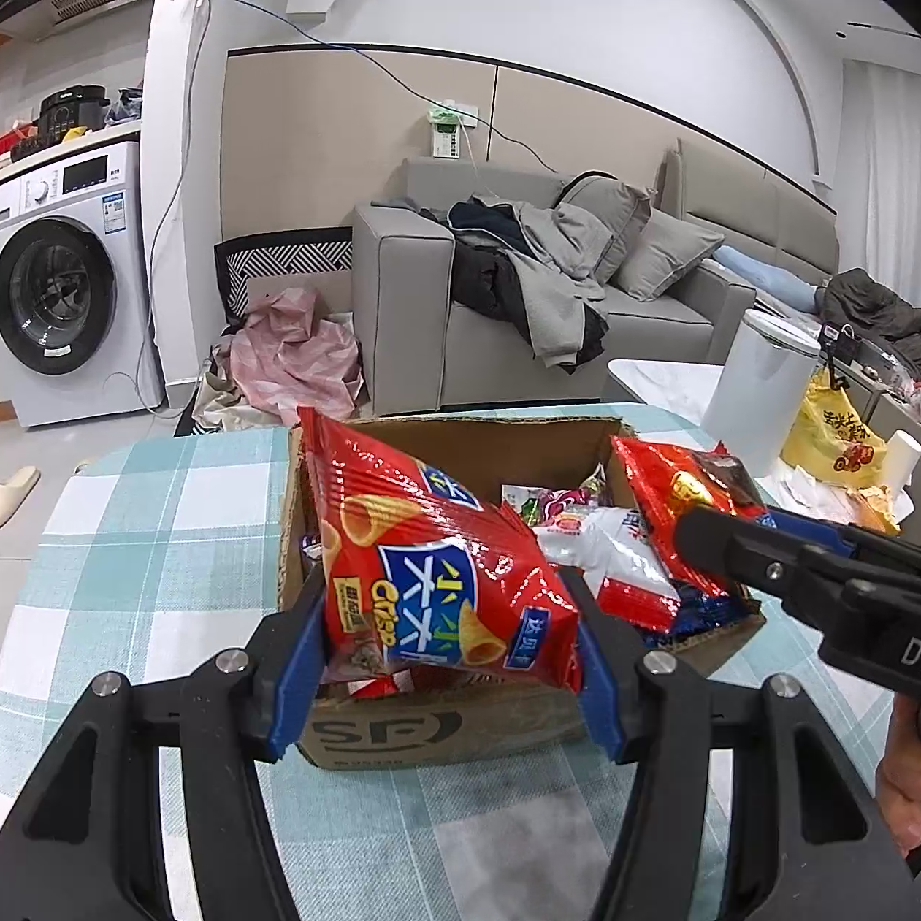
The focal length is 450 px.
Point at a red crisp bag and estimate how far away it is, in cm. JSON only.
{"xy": [430, 578], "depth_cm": 9.8}
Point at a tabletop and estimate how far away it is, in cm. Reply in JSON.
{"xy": [167, 512], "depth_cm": 38.0}
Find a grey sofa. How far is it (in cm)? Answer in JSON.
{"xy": [459, 329], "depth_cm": 133.4}
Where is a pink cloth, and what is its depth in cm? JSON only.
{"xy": [299, 358], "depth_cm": 170.4}
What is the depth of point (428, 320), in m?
1.335
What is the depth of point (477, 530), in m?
0.105
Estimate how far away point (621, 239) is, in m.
1.566
